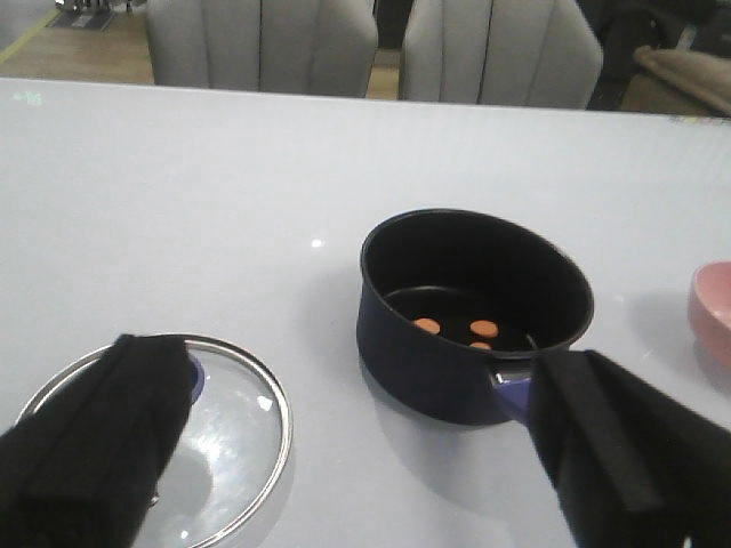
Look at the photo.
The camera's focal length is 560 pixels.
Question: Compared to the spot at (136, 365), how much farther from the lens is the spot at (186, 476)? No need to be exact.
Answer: by 0.26 meters

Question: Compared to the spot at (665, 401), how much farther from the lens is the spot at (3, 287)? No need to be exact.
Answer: by 0.38 meters

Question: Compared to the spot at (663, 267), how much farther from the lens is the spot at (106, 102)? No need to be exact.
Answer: by 0.16 meters

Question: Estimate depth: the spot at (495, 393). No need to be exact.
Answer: 0.34 meters from the camera.

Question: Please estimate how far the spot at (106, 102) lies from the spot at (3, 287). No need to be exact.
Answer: They're about 0.38 meters apart.

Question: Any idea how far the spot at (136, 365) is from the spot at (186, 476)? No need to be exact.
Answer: 0.29 meters

